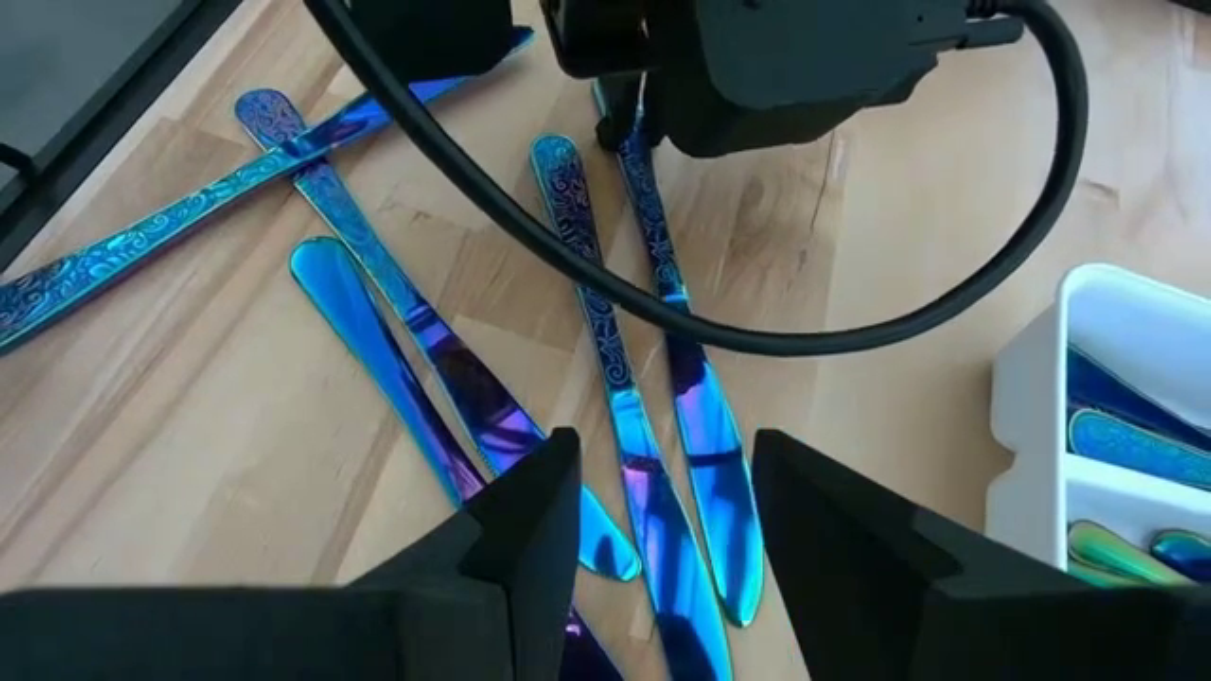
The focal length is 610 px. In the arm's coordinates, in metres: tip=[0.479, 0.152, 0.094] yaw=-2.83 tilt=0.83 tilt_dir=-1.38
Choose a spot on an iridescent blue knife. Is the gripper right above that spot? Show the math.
Iridescent blue knife: pixel (678, 587)
Going straight down, the gripper lands at: (601, 536)
Offset right in the image ≈ 0.025 m
Offset up in the image ≈ -0.015 m
Image right, in the arm's axes = (cos(yaw), sin(yaw)) = (cos(-2.83), sin(-2.83)) = (-0.952, -0.307)
Image up, in the arm's axes = (-sin(yaw), cos(yaw)) = (0.307, -0.952)
Move = offset right × image right + offset up × image up = 0.025 × (-0.952, -0.307) + (-0.015) × (0.307, -0.952) = (-0.028, 0.007) m
Target = tip + move = (0.479, 0.152) + (-0.028, 0.007) = (0.451, 0.159) m
Length of the move = √((-0.028)² + 0.007²) = 0.029 m
Lined up (within 0.02 m)? 0.029 ≥ 0.02, so no
